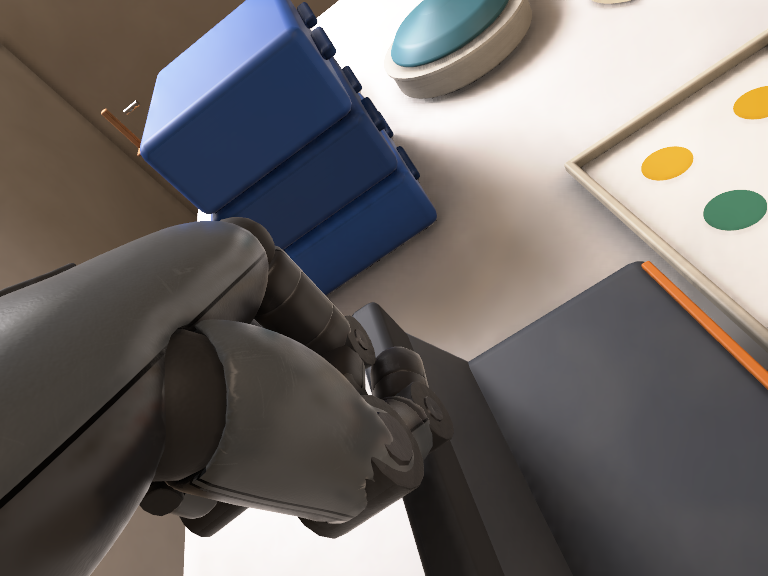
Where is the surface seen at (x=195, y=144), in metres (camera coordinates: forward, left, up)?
(0.339, 0.120, 0.091)

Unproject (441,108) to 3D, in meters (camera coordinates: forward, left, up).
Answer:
(0.513, -0.055, 0.172)

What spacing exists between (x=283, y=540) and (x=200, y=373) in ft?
0.90

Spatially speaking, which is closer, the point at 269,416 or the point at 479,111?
the point at 269,416

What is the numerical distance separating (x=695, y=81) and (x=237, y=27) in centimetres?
31.2

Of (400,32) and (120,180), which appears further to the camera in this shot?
(120,180)

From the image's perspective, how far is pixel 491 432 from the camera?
218 mm

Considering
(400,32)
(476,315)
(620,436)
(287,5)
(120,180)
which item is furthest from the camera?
(120,180)

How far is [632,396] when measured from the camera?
20.4 cm

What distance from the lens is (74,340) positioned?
0.224 feet

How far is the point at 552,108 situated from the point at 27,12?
75.31 inches

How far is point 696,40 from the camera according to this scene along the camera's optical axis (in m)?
0.38

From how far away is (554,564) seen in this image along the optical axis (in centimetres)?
17.7

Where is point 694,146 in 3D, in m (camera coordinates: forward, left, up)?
(0.315, -0.183, 0.084)

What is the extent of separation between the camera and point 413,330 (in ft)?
1.18

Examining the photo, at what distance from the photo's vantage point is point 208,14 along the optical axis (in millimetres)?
1798

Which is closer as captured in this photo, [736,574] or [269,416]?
[269,416]

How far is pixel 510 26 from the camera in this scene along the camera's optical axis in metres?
0.48

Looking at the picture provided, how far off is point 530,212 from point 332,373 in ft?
0.97

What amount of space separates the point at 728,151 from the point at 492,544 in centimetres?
26.3

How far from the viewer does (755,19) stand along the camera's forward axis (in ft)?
1.18

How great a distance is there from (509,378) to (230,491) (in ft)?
0.56

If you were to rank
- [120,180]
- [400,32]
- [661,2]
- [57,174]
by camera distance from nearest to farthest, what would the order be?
[661,2]
[400,32]
[57,174]
[120,180]
